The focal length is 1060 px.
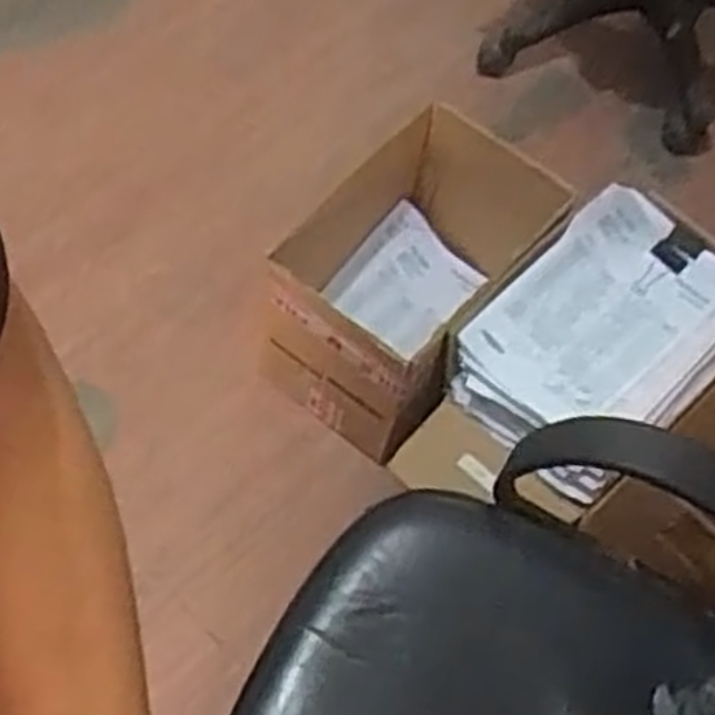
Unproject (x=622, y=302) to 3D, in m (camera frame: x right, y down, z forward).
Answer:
(0.333, -0.065, 1.419)

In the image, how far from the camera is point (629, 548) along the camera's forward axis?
1.192m

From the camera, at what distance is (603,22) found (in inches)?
80.72

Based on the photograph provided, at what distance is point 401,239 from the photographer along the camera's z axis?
169.2 centimetres

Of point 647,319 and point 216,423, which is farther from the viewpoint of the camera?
point 216,423

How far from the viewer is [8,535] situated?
39.1 centimetres

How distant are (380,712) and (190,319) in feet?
2.654

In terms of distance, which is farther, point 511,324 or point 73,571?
point 511,324

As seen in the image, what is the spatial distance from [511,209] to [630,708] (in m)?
0.735

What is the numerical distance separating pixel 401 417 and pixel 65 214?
2.177 ft

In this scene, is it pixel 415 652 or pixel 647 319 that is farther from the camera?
pixel 647 319

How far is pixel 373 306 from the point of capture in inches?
64.63

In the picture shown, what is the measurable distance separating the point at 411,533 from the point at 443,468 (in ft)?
1.231

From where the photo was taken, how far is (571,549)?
1.107 m

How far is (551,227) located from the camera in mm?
1478

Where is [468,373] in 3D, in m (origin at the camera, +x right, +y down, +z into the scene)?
(0.144, 0.025, 1.434)

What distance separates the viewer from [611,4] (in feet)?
6.538

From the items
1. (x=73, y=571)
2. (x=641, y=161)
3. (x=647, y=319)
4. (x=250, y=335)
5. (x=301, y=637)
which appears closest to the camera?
(x=73, y=571)

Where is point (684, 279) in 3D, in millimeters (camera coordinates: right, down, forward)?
(412, -94, 1434)

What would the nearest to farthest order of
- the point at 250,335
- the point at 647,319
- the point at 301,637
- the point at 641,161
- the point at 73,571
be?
1. the point at 73,571
2. the point at 301,637
3. the point at 647,319
4. the point at 250,335
5. the point at 641,161

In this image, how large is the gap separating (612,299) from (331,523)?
483 millimetres

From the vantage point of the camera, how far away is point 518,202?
59.96 inches

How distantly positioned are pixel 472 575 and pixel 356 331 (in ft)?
1.317
